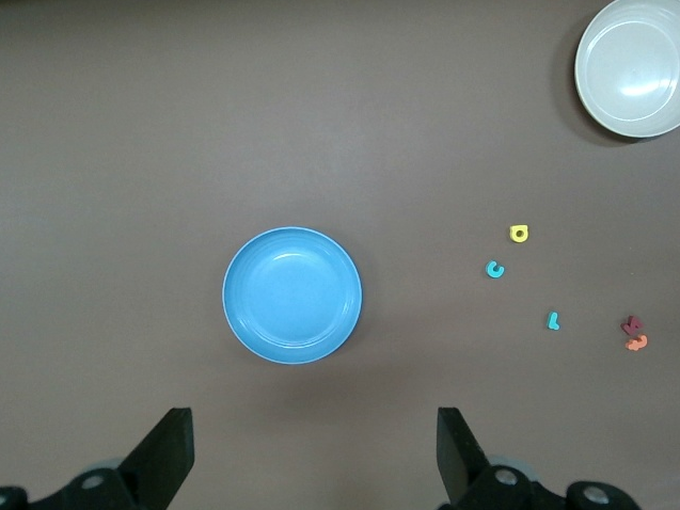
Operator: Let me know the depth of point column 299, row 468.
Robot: ~63.3 centimetres
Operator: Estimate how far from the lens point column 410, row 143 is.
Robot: ~59.7 centimetres
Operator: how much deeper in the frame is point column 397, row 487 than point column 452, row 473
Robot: ~50.9 centimetres
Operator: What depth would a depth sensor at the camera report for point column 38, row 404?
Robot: ~61.8 centimetres
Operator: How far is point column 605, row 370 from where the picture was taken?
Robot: ~63.0 centimetres
